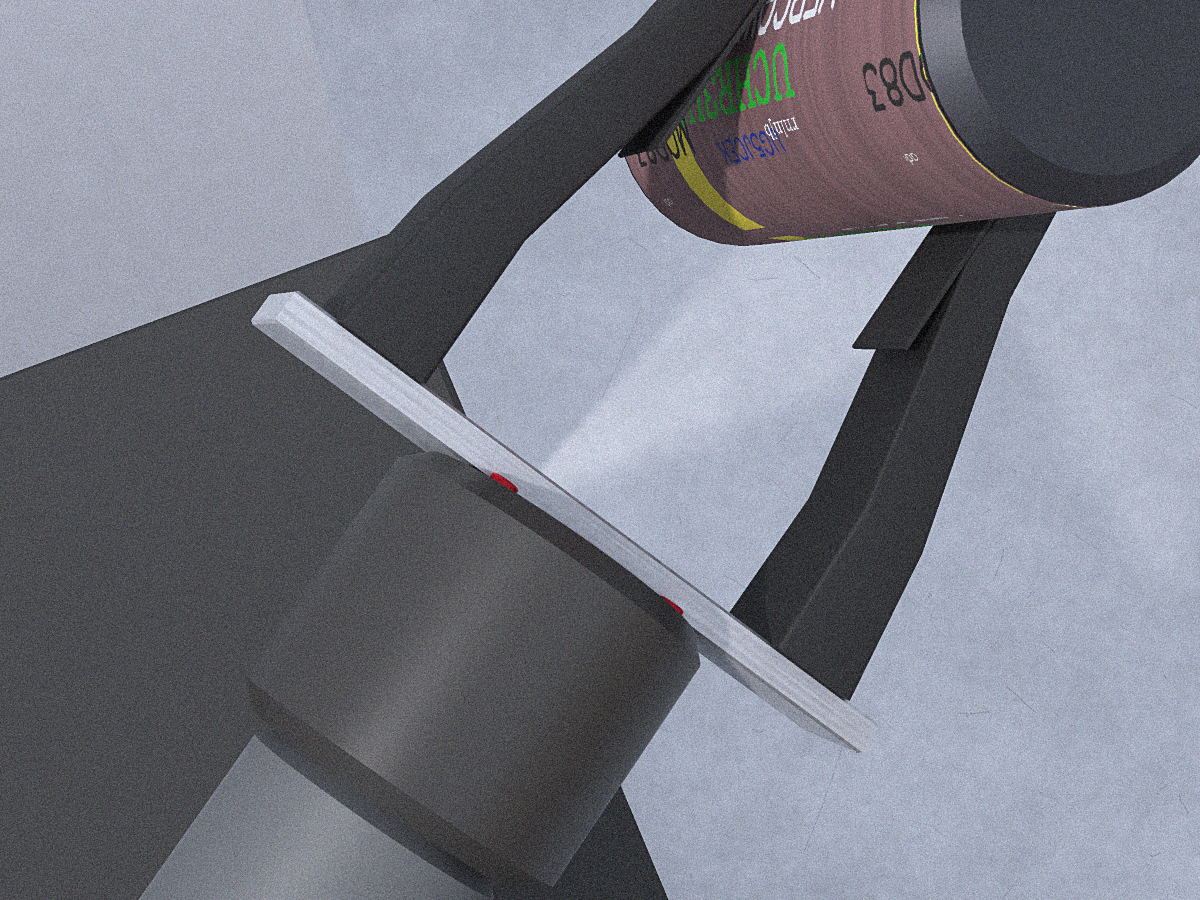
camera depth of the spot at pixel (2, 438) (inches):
19
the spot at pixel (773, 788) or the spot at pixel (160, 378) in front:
spot at pixel (160, 378)
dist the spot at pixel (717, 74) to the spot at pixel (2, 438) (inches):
9
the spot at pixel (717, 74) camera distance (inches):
14
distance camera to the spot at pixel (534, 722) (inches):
12
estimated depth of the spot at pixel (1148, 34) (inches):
11
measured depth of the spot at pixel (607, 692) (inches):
12
